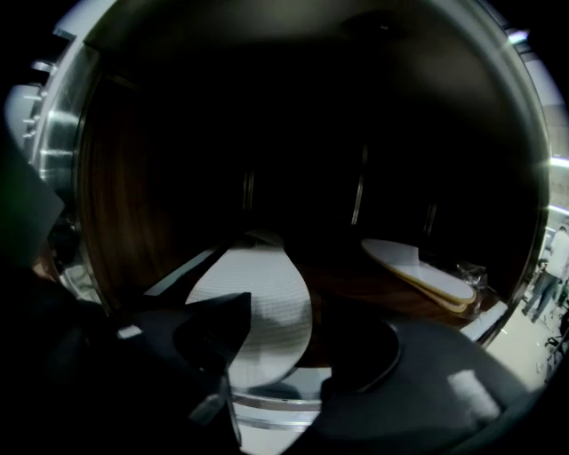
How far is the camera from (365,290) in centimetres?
17.3

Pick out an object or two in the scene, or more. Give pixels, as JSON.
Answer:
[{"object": "white slipper", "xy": [259, 319]}]

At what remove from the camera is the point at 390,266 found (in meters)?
0.207

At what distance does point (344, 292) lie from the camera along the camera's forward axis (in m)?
0.169

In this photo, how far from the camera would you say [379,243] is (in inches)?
10.64

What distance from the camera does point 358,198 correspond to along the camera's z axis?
39.3cm
